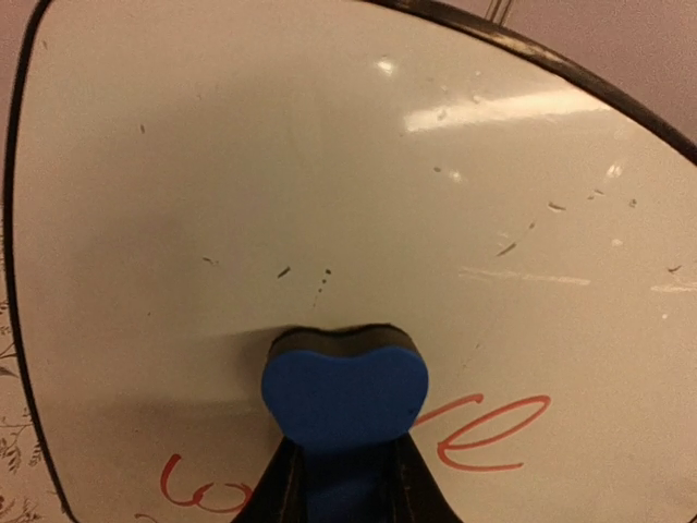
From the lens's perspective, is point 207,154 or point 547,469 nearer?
point 207,154

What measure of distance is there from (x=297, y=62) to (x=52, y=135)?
7.1 centimetres

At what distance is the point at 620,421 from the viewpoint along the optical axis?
0.335 feet

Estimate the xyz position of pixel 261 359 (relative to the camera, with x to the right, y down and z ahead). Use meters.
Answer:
(-0.022, 0.027, 0.094)

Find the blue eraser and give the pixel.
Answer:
(344,394)

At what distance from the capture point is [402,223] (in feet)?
0.269

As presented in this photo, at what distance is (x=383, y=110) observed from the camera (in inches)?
2.96

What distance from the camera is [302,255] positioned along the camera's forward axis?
85 mm

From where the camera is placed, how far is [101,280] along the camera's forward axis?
0.291 feet

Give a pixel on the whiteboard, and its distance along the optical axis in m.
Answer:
(327, 163), 0.079 m

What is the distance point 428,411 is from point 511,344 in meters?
0.030

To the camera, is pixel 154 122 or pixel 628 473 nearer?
pixel 154 122

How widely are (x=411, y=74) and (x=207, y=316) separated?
0.076 meters

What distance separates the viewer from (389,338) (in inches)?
3.28

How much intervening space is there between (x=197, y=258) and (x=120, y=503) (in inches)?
5.22

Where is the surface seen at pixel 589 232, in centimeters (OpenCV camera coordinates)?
(6.4, -0.6, 8.3)

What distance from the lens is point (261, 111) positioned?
0.253 ft

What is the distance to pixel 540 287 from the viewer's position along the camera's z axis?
8.8cm

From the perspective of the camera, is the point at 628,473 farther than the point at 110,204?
Yes
